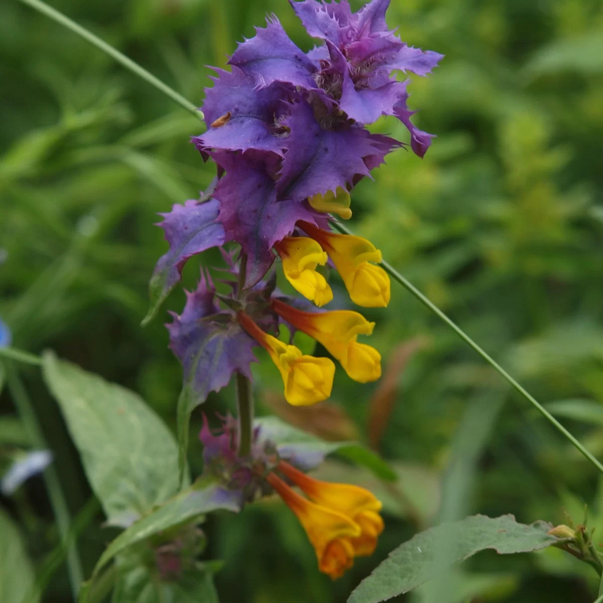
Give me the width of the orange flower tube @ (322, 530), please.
6 millimeters

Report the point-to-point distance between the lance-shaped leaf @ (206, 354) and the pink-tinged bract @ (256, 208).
22 millimeters

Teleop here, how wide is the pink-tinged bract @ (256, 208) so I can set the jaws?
14 millimeters

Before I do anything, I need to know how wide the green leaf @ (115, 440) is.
14 millimeters

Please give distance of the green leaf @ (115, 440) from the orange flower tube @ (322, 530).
41 millimeters

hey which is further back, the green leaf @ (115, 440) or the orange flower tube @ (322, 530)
the green leaf

